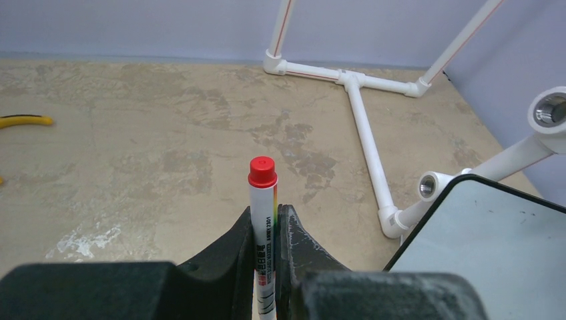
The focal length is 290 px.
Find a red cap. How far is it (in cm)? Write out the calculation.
Position in the image: (262, 178)
Endpoints: (262, 156), (262, 187)
Span in pixels = 187 - 156 = 31 px
Real span ≈ 1.1 cm
Depth = focal length × real span / span in pixels = 290 × 1.1 / 31 = 10.3 cm
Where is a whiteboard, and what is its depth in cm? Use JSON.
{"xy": [490, 238], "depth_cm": 33.2}
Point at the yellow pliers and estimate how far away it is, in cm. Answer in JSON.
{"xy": [18, 119], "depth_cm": 40.4}
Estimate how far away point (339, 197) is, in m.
0.49
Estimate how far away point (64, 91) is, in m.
0.46
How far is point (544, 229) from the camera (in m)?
0.32
